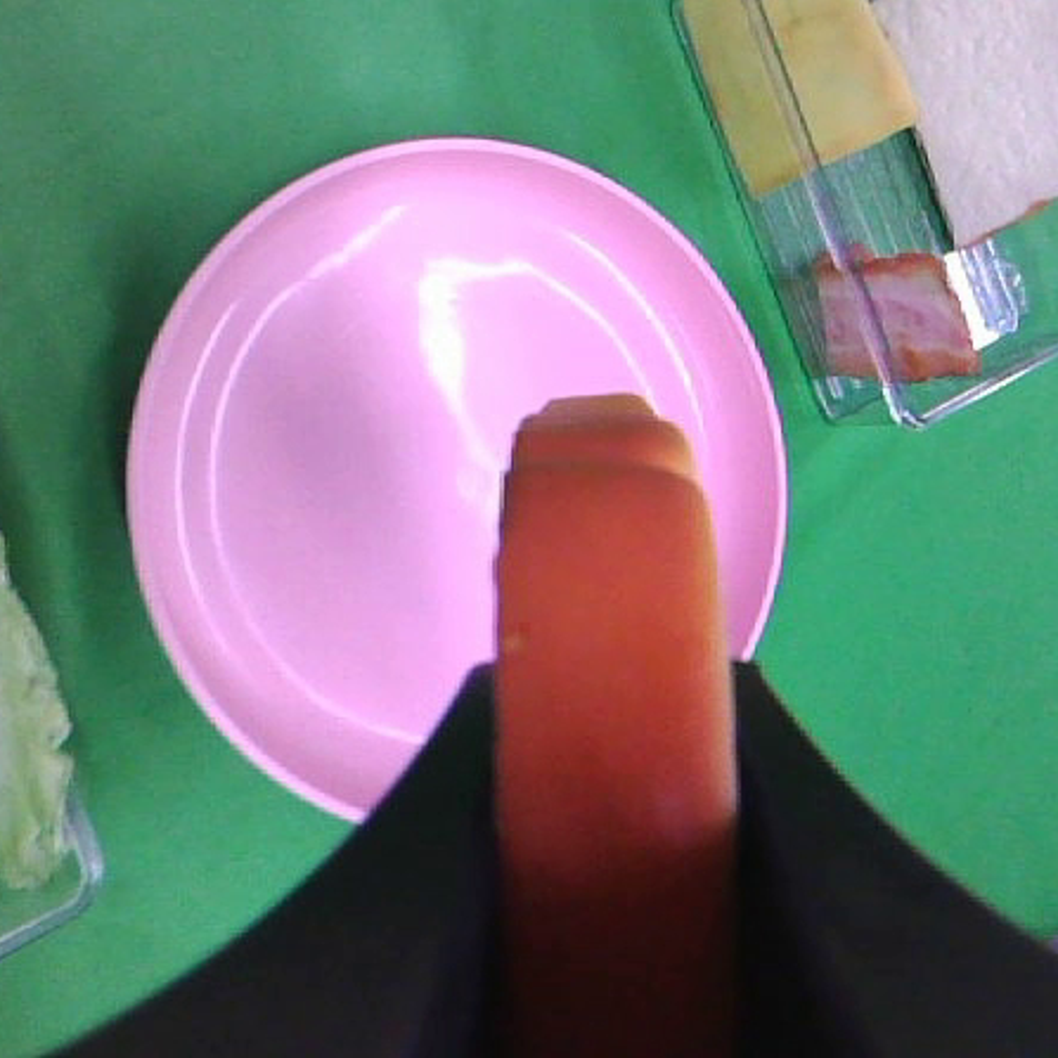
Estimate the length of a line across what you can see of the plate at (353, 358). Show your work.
Real span ≈ 20.6 cm
Edge pixels: (140, 578), (741, 323)
Span in pixels = √((741 − 140)² + (578 − 323)²) = 653 px
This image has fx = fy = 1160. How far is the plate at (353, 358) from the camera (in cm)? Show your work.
Depth = focal length × real span ÷ span in pixels = 1160 × 20.6 ÷ 653 = 36.6 cm
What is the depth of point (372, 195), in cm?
35.2
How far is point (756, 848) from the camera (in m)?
0.088
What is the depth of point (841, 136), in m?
0.394
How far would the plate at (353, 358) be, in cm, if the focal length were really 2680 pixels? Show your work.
Depth = focal length × real span ÷ span in pixels = 2680 × 20.6 ÷ 653 = 84.5 cm
